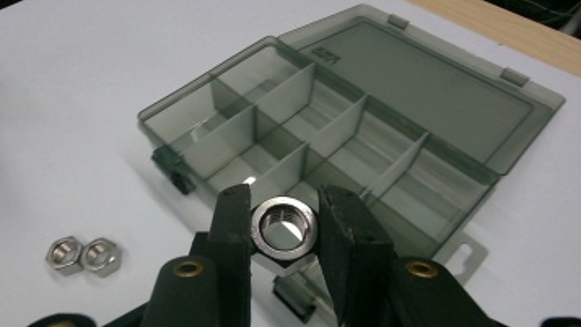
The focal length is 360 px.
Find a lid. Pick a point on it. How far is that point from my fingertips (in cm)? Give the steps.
Where the fingertips would meet: at (282, 212), depth ≈ 11.2 cm
Lid: at (477, 103), depth ≈ 29.0 cm
Forward = object depth - fingertip depth = 29.0 - 11.2 = 17.8 cm
Right of the fingertips ≈ 17.5 cm
Down from the fingertips ≈ -7.9 cm
Distance = √(forward² + right² + down²) = √(17.8² + 17.5² + (-7.9)²) = 26.2 cm
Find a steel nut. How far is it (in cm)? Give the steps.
Location: (101, 256)
Opposite edges: (82, 257), (119, 257)
Size in pixels = 119 - 82 = 37 px
True size ≈ 2.3 cm
Distance from the camera = focal length × true size / size in pixels = 360 × 2.3 / 37 = 22.4 cm
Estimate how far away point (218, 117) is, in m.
0.293
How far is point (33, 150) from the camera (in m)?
0.282
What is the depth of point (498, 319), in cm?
20.4
